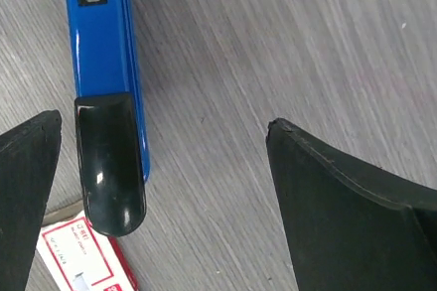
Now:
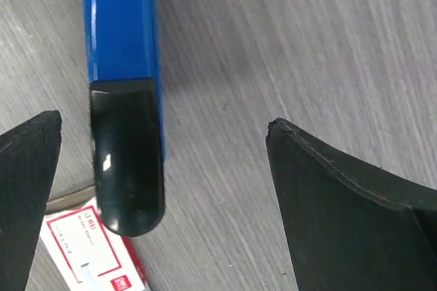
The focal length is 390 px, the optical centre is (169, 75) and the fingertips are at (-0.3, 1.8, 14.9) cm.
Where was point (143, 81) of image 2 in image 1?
[122, 96]
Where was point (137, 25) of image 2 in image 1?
[114, 47]
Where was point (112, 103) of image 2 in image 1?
[96, 116]
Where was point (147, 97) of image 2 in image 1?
[126, 109]
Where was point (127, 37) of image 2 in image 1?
[106, 58]
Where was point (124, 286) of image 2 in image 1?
out of view
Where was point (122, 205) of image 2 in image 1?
[108, 207]
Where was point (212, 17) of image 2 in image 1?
[185, 39]
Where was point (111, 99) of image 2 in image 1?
[95, 112]
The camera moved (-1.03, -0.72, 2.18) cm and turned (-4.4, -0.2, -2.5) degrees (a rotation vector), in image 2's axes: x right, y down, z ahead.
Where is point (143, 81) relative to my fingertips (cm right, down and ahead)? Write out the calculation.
In image 1: (122, 96)
Lens distortion: small
Without the rotation = (122, 96) rotated by (4.4, 0.2, 2.5) degrees = (123, 64)
Disparity in x = 123 - 143 = -20 px
Pixels from centre = 123 - 169 = -46 px
Depth = (focal length * move right - pixels from centre * move ahead) / disparity = (390 * (-1.03) - (-46) * 2.18) / (-20) = (-401.7 - (-100.28)) / (-20) = -301.42 / (-20) = 15.1 cm
Right of the camera = (x - centre x) * depth / focal length = (143 - 169) * 15.1 / 390 = -1.0 cm
Down from the camera = (y - centre y) * depth / focal length = (81 - 75) * 15.1 / 390 = 0.2 cm
Offset = (right, down, depth) - fingertips = (-1.0, 0.2, 15.1) - (-0.3, 1.8, 14.9) = (-0.7, -1.6, 0.2) cm
Is that point where the fingertips would close? maybe
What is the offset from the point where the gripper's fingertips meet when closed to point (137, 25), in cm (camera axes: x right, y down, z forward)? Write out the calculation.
In image 1: (114, 47)
Lens distortion: small
Without the rotation = (114, 47) rotated by (4.4, 0.2, 2.5) degrees = (117, 14)
Disparity in x = 117 - 137 = -20 px
Pixels from centre = 117 - 169 = -52 px
Depth = (focal length * move right - pixels from centre * move ahead) / disparity = (390 * (-1.03) - (-52) * 2.18) / (-20) = (-401.7 - (-113.36)) / (-20) = -288.34 / (-20) = 14.4 cm
Right of the camera = (x - centre x) * depth / focal length = (137 - 169) * 14.4 / 390 = -1.2 cm
Down from the camera = (y - centre y) * depth / focal length = (25 - 75) * 14.4 / 390 = -1.8 cm
Offset = (right, down, depth) - fingertips = (-1.2, -1.8, 14.4) - (-0.3, 1.8, 14.9) = (-0.9, -3.6, -0.5) cm
Is that point where the fingertips would close? no
